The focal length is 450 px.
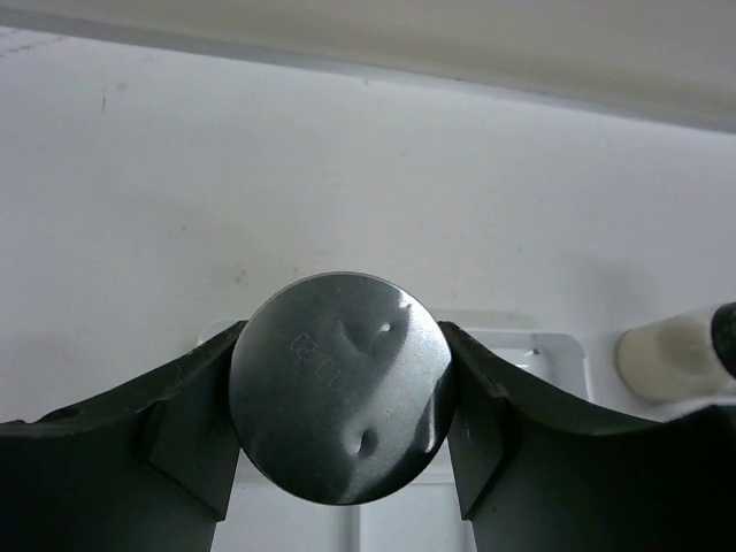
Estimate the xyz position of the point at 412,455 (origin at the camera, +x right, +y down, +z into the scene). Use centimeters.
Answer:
(1.2, 4.0, 10.3)

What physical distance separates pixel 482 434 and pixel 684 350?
293mm

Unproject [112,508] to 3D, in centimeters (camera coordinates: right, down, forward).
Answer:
(-3.8, 3.4, 6.7)

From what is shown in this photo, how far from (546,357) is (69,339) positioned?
0.35m

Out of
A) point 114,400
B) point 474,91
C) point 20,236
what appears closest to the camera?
point 114,400

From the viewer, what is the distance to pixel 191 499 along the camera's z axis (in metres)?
0.09

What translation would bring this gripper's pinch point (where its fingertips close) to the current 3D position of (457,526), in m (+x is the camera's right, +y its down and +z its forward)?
(0.072, 0.152, 0.157)

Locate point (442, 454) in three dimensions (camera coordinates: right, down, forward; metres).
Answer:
(0.058, 0.121, 0.313)

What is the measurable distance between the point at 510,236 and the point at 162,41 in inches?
14.14

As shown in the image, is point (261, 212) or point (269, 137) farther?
point (269, 137)

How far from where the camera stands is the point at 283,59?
0.42m

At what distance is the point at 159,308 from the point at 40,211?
119mm

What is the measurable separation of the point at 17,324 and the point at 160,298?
3.71 inches

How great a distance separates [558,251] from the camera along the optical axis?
0.40m

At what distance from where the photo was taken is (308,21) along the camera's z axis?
40.7 cm

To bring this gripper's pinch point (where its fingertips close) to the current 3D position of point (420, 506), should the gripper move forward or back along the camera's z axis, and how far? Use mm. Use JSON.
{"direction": "forward", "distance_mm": 157}

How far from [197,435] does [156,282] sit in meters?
0.26

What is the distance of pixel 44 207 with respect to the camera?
13.19 inches

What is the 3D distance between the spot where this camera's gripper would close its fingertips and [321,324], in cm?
3.7

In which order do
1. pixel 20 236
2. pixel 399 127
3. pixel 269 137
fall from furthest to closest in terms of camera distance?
pixel 399 127
pixel 269 137
pixel 20 236

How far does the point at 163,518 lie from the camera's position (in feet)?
0.27

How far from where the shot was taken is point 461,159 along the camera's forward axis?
411mm

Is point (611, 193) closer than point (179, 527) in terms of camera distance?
No

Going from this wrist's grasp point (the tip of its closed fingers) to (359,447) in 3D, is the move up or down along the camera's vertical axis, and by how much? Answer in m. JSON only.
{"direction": "down", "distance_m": 0.021}

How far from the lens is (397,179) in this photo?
39.3cm

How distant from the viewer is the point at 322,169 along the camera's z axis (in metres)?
0.38

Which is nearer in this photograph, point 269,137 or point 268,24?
point 269,137
